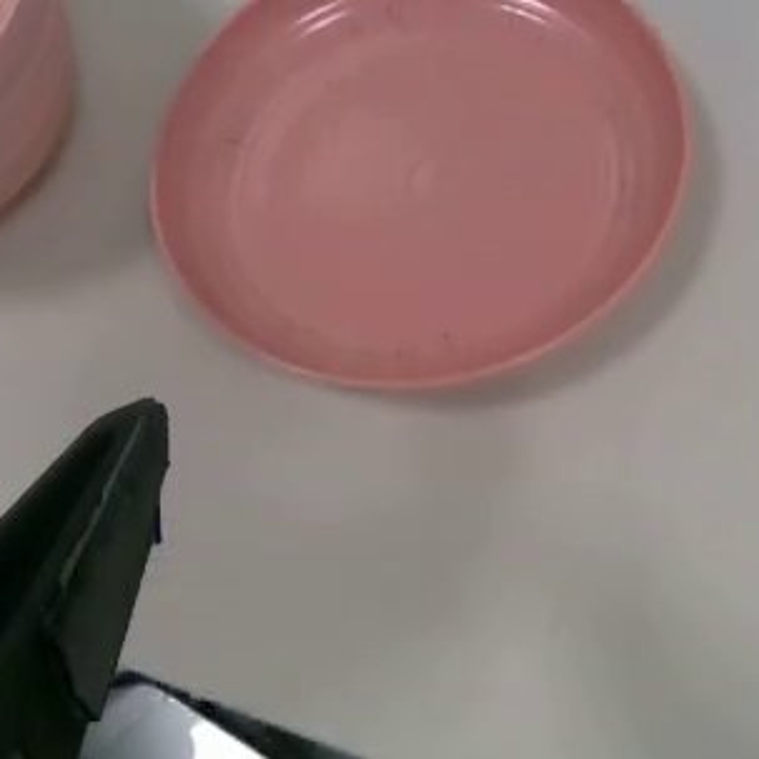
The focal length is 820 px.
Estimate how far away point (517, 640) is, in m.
0.26
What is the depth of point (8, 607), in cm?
9.0
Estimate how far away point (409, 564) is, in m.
0.27
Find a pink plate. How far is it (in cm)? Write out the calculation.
Pixel: (424, 159)
Endpoints: (154, 194), (682, 194)
Apparent span = 682 - 154 = 528 px
True span ≈ 18.7 cm
Distance from the camera = focal length * true span / apparent span = 820 * 18.7 / 528 = 29.0 cm
